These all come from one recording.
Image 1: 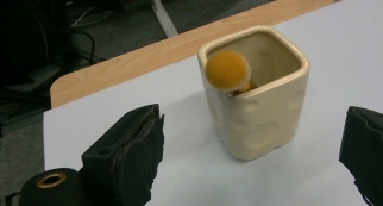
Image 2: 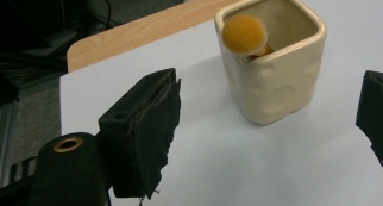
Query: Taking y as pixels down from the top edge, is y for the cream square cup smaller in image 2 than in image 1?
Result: Yes
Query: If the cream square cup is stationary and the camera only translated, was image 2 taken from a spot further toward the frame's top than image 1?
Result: No
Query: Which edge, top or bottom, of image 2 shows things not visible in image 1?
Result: Bottom
